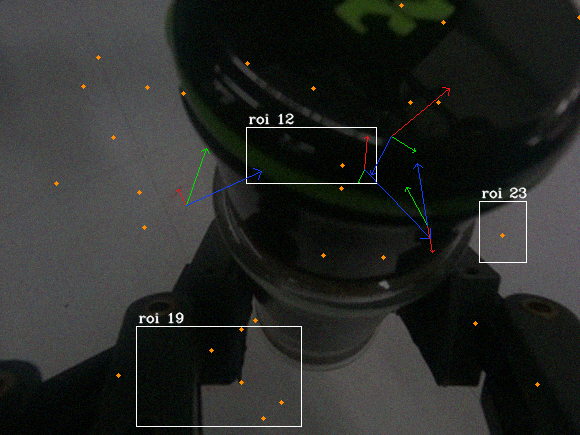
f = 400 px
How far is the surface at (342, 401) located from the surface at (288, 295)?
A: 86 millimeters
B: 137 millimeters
B
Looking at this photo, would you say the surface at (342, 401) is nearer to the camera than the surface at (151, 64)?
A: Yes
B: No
A
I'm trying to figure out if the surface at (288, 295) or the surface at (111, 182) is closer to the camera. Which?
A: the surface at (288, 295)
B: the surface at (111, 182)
A
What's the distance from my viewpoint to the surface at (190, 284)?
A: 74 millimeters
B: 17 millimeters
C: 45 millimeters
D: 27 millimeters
A
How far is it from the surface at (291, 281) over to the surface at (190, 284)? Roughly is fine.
20 millimeters
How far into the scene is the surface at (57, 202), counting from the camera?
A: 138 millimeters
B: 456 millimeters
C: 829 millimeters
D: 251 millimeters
D
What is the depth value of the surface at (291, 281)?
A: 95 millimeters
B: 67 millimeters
B
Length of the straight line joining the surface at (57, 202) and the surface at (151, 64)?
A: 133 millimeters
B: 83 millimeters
A
